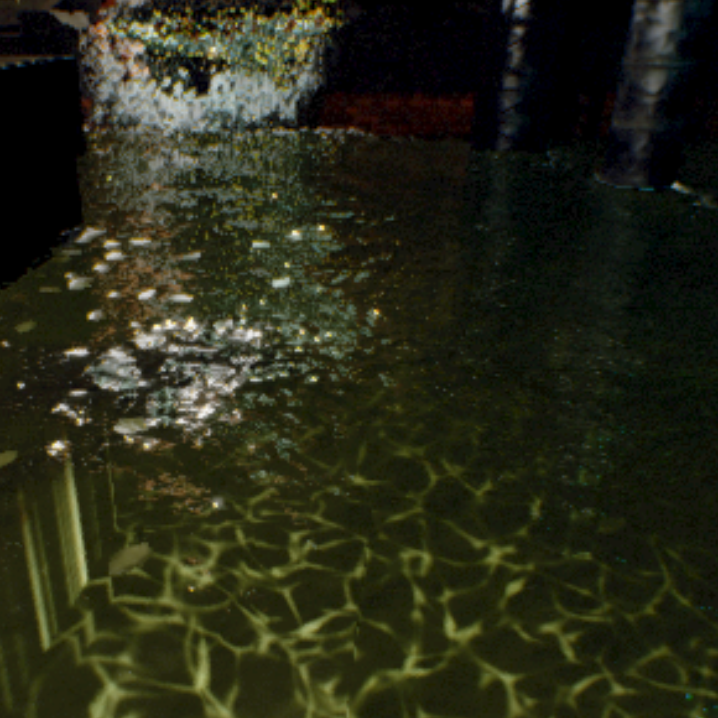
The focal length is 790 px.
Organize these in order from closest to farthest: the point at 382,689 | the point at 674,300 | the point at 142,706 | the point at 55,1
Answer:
1. the point at 142,706
2. the point at 382,689
3. the point at 674,300
4. the point at 55,1

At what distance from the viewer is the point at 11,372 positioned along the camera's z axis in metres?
5.15

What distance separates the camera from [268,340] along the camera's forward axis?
11.9 m

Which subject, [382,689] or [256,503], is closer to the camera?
[382,689]

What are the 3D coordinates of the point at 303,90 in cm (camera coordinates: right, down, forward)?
(-77, -335, 1026)

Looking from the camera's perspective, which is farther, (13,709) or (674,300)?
(674,300)

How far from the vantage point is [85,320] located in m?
6.38

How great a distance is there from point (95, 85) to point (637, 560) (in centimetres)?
888

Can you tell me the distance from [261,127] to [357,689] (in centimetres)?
723

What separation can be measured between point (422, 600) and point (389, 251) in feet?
15.9

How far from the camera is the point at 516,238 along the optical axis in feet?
33.1

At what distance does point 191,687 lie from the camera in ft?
20.9

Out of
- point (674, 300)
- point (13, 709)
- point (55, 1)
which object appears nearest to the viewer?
point (13, 709)

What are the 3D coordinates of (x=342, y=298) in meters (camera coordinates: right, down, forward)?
(-0.30, -0.82, 11.39)

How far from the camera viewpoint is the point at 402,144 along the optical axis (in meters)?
10.5

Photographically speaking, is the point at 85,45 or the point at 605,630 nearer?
the point at 605,630

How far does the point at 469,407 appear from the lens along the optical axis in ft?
36.8

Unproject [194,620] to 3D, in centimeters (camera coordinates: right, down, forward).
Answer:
(-155, 244, 708)

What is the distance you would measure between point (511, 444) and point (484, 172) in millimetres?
3488

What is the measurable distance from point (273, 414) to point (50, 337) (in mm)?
5475

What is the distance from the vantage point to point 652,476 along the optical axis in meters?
10.4

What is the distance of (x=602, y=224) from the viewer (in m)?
7.88

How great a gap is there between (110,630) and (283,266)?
609cm
